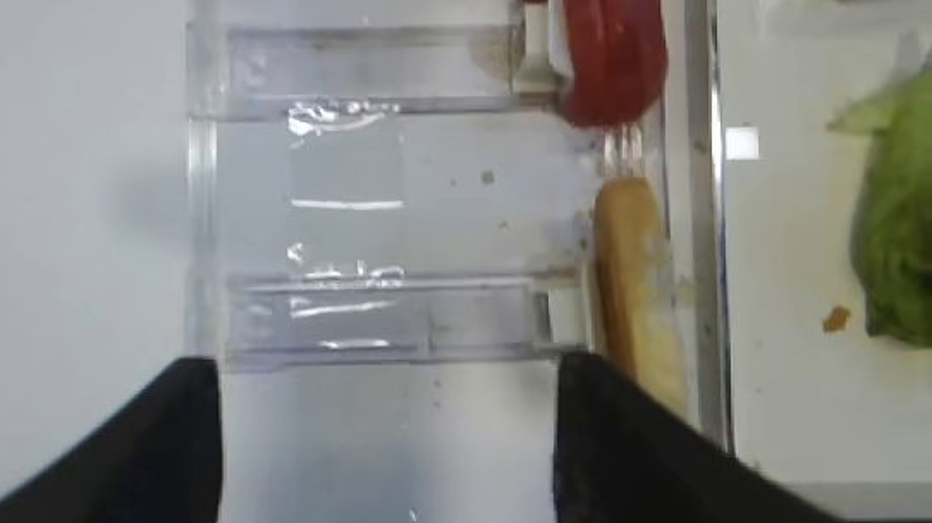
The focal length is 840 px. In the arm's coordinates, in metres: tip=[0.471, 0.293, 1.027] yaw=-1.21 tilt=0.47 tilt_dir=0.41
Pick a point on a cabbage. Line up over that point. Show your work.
Cabbage: at (891, 238)
Going straight down, the gripper lands at: (393, 342)
Error right in the image: about 0.182 m
Error up in the image: about 0.039 m
Image right, in the arm's axes = (cos(yaw), sin(yaw)) = (cos(-1.21), sin(-1.21)) = (0.353, -0.936)
Image up, in the arm's axes = (-sin(yaw), cos(yaw)) = (0.936, 0.353)
Move = error right * image right + error up * image up = 0.182 * (0.353, -0.936) + 0.039 * (0.936, 0.353) = (0.101, -0.157) m
New position = tip + move = (0.471, 0.293) + (0.101, -0.157) = (0.572, 0.136) m
Length of the move = sqrt(0.101^2 + (-0.157)^2) = 0.187 m
Lined up to begin with (within 0.02 m)? 0.187 >= 0.02, so no
